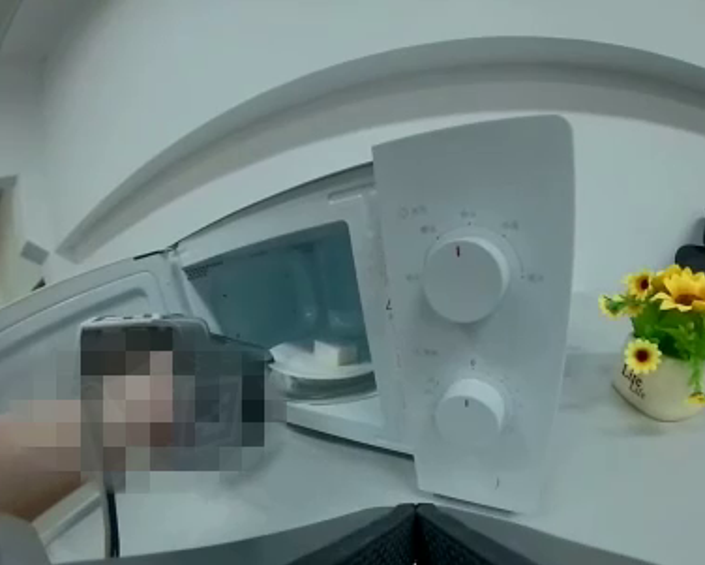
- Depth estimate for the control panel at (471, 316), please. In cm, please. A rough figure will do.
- Looks like 12 centimeters.
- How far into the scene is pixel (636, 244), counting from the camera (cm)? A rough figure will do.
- It's about 63 centimeters away.
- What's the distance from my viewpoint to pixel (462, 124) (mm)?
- 119 millimeters, roughly.
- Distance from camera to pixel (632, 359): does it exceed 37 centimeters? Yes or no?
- no
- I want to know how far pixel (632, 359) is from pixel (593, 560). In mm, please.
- roughly 249 millimeters
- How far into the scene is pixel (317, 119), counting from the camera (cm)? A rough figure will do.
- It's 99 centimeters away.
